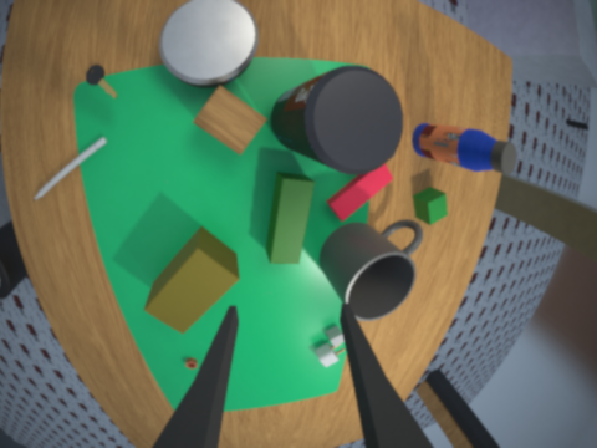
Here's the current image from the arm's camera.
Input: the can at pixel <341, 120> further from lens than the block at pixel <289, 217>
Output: no
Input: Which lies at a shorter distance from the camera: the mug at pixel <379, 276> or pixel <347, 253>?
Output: pixel <347, 253>
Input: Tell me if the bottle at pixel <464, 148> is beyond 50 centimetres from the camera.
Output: no
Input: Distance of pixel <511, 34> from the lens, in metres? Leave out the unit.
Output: 0.812
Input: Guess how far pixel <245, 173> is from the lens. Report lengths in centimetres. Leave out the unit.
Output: 25.4
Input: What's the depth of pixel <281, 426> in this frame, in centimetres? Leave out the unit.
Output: 46.4
